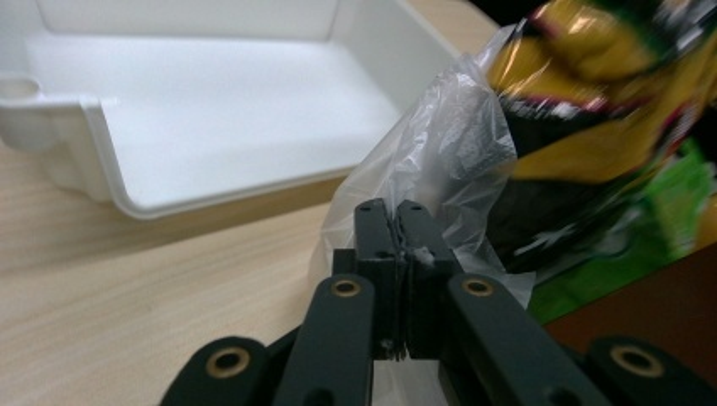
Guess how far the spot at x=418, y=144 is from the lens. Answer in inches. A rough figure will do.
Maybe 5 in.

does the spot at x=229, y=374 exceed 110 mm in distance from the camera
No.

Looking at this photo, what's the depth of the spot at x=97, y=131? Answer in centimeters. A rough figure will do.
15 cm.

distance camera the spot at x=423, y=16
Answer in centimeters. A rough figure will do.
Depth: 56 cm.

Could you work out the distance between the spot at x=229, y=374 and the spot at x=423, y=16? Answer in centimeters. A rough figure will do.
I get 61 cm.

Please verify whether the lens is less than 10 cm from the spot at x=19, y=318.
No.

